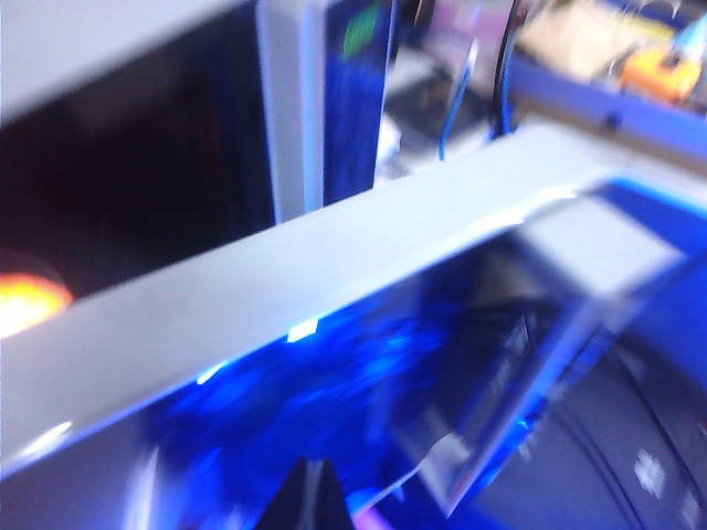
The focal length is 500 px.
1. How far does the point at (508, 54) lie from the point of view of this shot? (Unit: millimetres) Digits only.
642
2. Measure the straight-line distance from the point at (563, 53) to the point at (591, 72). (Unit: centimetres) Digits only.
4.2
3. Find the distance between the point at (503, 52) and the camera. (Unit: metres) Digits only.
0.644
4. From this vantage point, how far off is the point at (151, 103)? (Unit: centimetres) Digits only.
22.4
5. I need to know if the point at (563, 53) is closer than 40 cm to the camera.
No
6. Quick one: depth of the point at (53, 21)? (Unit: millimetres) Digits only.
209
